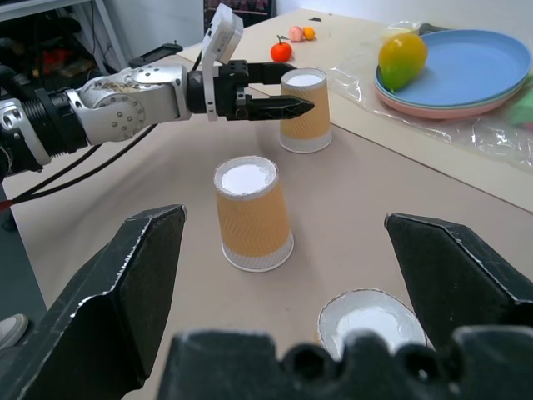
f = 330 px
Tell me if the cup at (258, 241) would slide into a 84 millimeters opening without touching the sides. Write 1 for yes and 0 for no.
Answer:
1
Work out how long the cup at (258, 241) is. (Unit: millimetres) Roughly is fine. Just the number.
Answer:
103
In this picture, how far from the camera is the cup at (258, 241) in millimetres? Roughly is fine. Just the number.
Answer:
273
